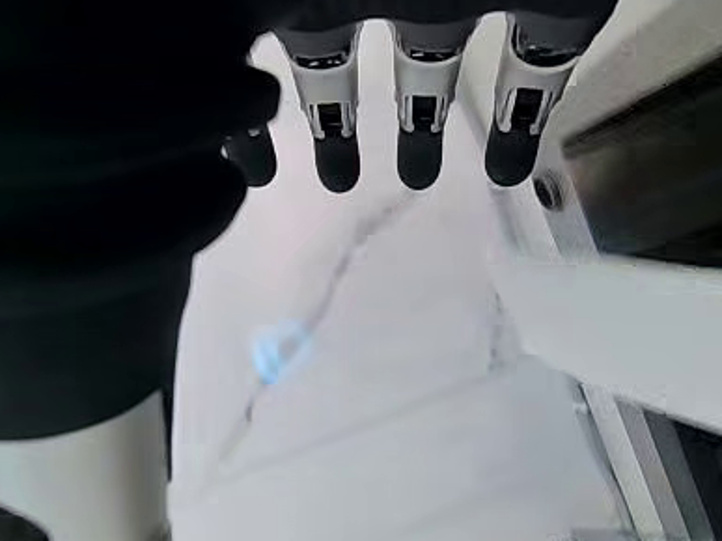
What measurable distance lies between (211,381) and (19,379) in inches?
19.63

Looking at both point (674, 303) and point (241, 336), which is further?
point (241, 336)

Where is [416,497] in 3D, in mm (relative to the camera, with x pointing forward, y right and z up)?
(538, 50, -207)

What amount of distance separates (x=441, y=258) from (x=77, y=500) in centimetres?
47.0

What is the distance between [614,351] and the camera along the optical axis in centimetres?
16.2

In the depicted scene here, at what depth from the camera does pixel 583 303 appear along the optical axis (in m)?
0.170

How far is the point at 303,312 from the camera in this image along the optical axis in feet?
1.746

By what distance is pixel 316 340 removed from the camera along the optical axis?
1.755ft

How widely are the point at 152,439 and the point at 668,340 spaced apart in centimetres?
12.8

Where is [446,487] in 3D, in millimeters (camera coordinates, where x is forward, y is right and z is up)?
(536, 77, -198)

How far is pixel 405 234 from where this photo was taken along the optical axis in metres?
0.523

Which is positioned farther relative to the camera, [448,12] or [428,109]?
[428,109]

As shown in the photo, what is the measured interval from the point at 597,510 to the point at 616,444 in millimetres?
74

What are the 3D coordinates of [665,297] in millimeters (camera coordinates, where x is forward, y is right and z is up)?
(146, 76, -7)

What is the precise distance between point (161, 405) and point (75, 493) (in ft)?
0.042

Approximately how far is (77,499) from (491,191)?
0.481 metres

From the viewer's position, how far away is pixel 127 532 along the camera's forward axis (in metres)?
0.075

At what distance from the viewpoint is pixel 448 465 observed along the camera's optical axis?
536 millimetres

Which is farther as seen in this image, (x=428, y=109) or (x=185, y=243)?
(x=428, y=109)

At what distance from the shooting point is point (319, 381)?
0.539 meters

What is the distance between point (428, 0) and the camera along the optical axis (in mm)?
85

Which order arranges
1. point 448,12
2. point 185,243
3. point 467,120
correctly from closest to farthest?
point 185,243
point 448,12
point 467,120

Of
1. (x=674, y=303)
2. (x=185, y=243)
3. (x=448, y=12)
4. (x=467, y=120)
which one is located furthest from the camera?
(x=467, y=120)
